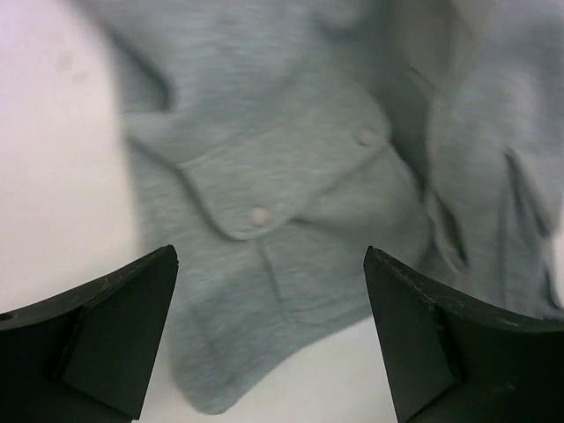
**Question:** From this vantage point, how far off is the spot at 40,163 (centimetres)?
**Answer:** Around 27.8 cm.

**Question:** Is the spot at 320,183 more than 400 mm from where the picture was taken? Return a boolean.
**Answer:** False

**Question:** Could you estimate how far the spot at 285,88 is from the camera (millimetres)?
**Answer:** Around 276 mm.

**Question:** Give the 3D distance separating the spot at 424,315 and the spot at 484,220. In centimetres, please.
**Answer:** It's about 20.9 cm.

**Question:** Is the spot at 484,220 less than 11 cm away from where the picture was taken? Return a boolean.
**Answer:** False

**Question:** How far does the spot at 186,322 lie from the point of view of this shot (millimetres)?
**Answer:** I'd say 251 mm.

